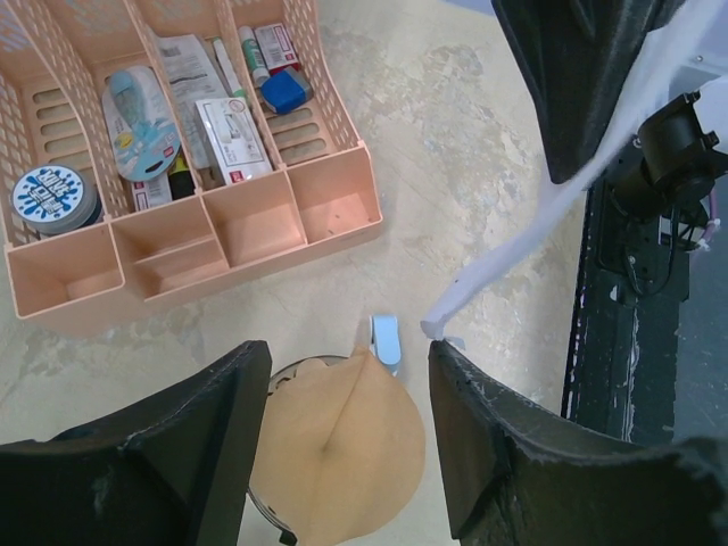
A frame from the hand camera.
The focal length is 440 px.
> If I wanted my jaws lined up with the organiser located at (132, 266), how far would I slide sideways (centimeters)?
20.3 centimeters to the left
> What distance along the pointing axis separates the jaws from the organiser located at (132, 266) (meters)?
approximately 0.192 meters
